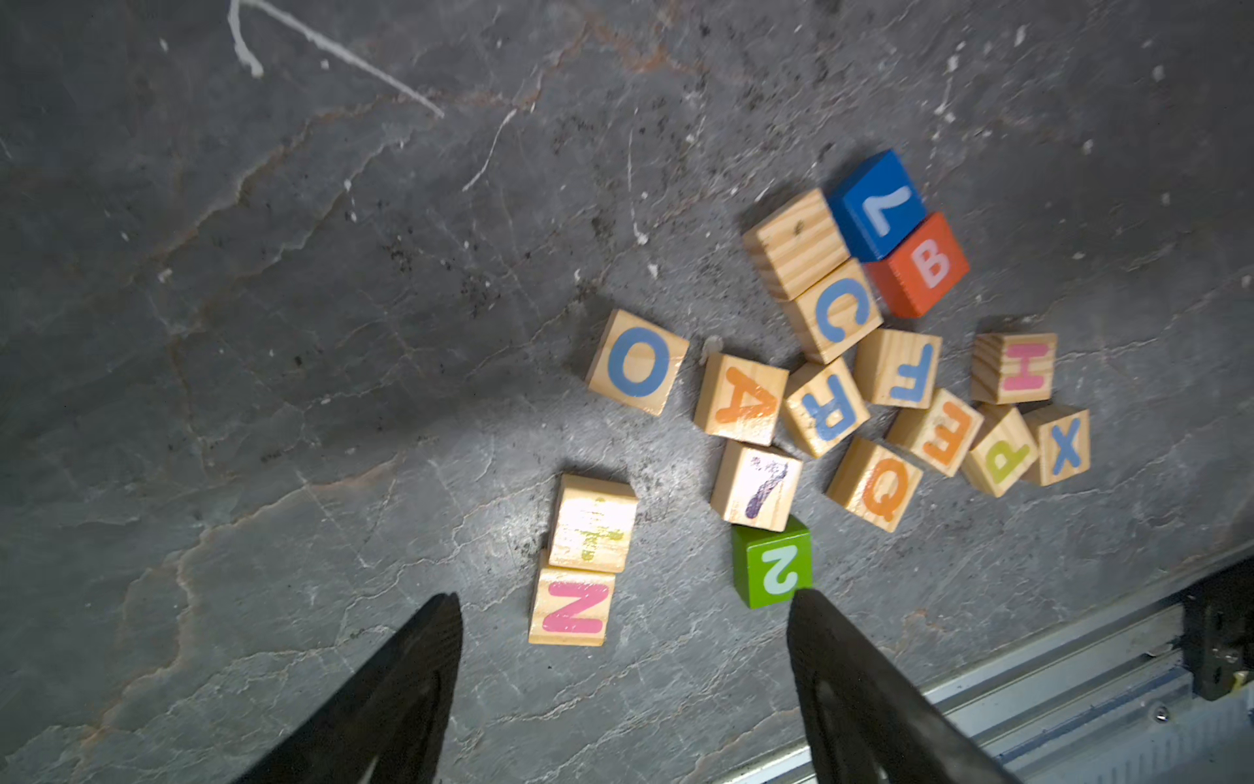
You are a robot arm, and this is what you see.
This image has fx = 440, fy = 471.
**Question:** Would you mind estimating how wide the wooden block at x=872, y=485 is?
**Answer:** 0.033 meters

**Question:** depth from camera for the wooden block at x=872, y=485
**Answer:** 0.190 meters

